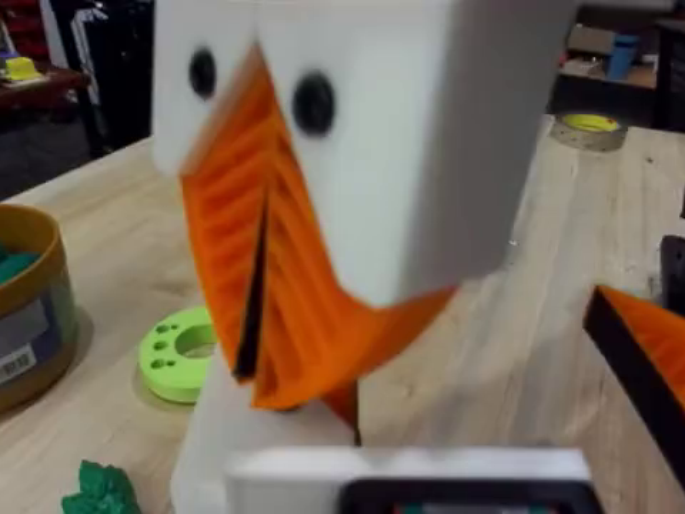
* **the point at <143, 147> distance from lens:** 752 mm
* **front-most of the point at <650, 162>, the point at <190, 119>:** The point at <190, 119>
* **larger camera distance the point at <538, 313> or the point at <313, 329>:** The point at <538, 313>
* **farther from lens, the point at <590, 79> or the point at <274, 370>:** The point at <590, 79>
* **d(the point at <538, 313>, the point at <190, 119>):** 387 mm
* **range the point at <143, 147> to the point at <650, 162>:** 727 mm
